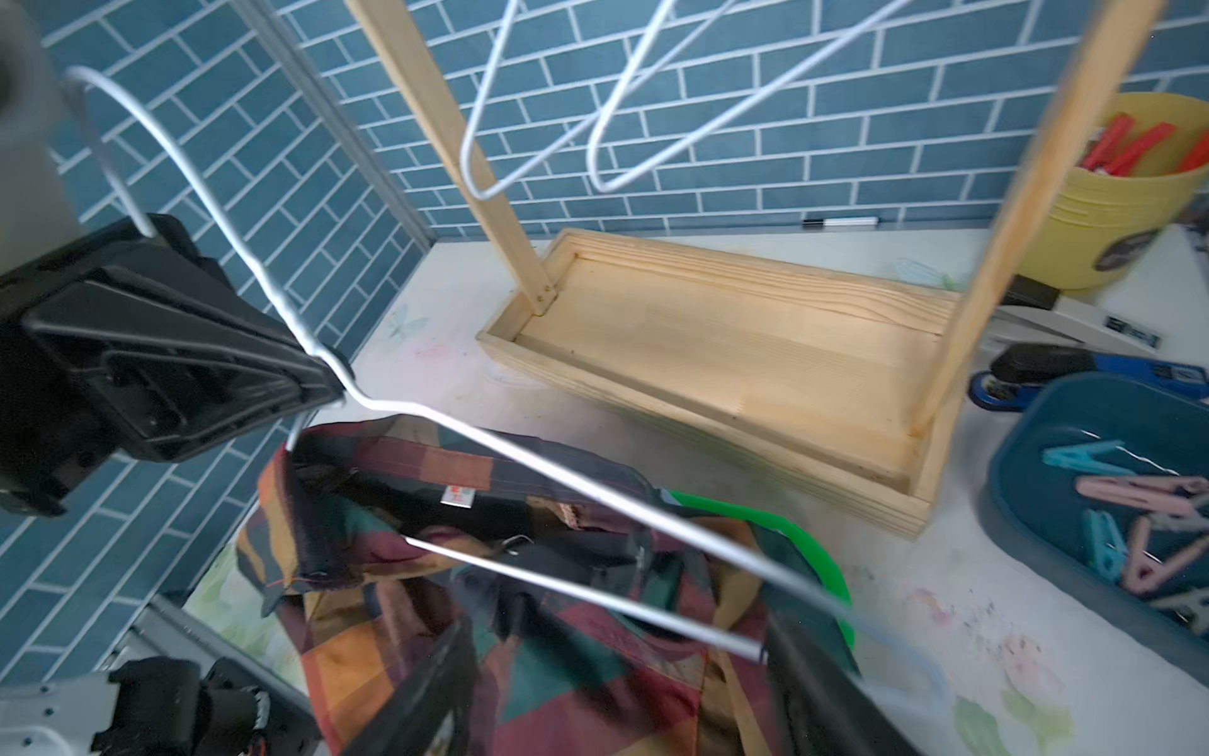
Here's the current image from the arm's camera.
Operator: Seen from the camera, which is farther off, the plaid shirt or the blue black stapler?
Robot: blue black stapler
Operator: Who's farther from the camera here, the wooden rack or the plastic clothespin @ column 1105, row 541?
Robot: wooden rack
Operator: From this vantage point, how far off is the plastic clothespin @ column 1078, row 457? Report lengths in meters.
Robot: 0.355
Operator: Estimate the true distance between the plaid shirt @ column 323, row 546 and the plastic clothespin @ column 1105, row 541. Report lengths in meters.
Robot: 0.570
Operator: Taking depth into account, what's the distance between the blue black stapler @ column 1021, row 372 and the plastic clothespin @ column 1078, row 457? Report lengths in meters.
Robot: 0.076
